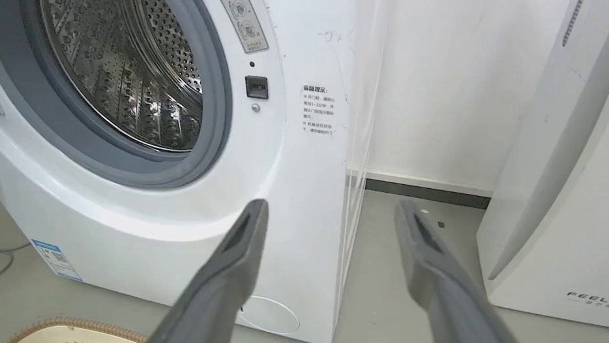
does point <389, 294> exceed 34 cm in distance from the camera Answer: yes
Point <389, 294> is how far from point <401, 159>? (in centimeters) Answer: approx. 37.7 cm
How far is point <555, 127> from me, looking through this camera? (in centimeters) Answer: approx. 46.0 cm
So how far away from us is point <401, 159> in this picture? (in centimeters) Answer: approx. 87.8 cm
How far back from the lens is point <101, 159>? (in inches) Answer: approx. 19.0 in
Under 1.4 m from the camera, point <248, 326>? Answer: yes
